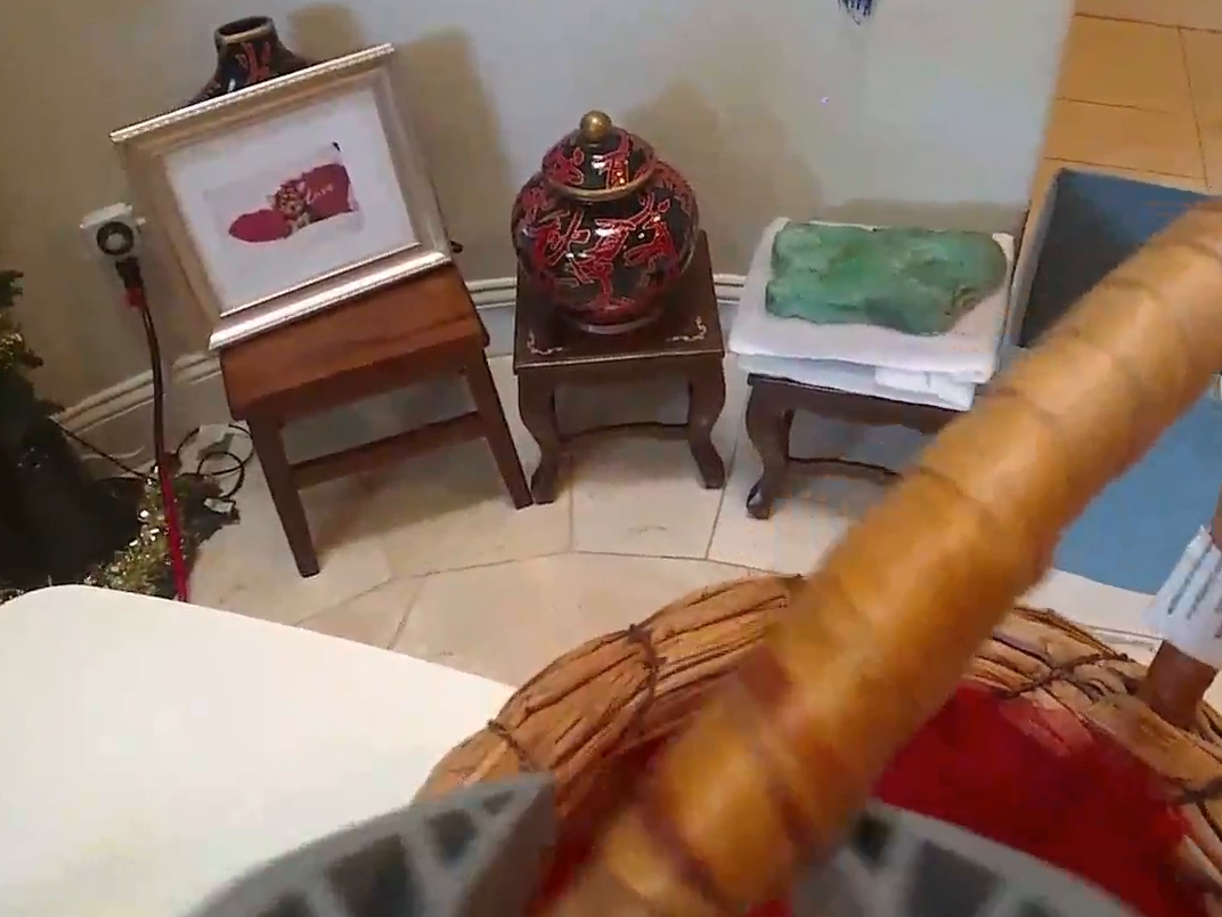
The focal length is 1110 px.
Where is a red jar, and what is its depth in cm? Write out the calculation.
Location: (607, 227)
Edges: (539, 166), (669, 291)
Size in the image = √((669 − 539)² + (291 − 166)²) = 180 px
Physical size ≈ 20.0 cm
Distance = focal length × physical size / size in the image = 1110 × 20.0 / 180 = 123.3 cm
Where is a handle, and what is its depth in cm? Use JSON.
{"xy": [758, 785], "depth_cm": 9.5}
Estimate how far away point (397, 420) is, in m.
1.45
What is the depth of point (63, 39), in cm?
116.4
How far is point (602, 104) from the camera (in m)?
1.37
